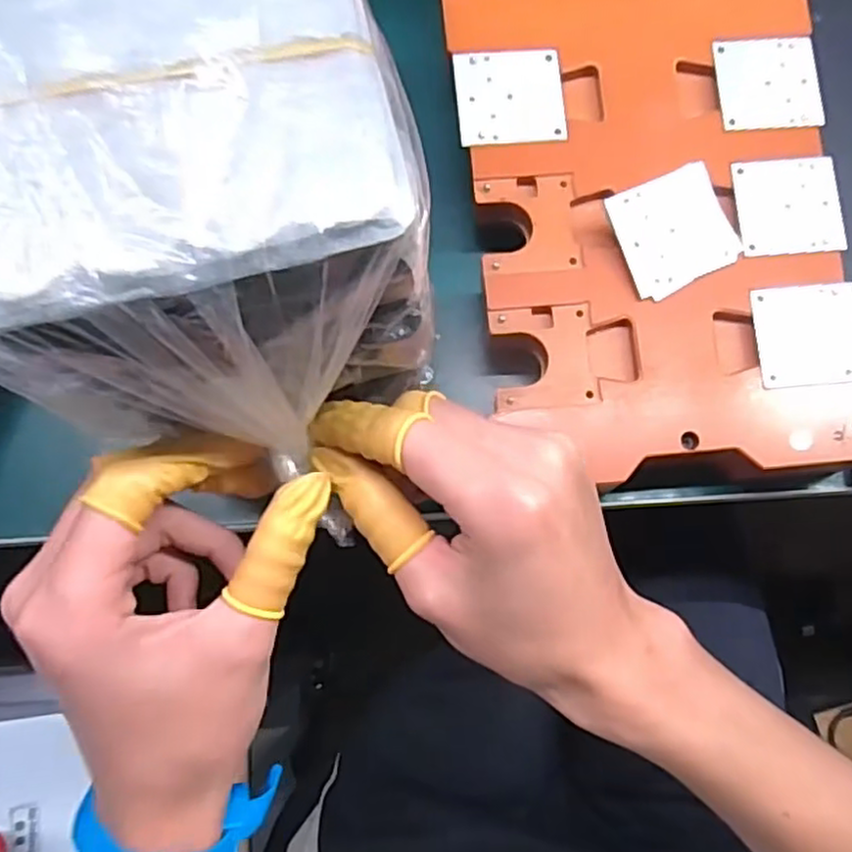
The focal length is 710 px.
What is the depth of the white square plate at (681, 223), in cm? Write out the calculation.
Opposite edges: (622, 256), (725, 213)
Real span ≈ 4.8 cm
Span in pixels = √((725 - 622)² + (256 - 213)²) = 112 px
Distance from the camera = focal length · real span / span in pixels = 710 · 4.8 / 112 = 30.4 cm
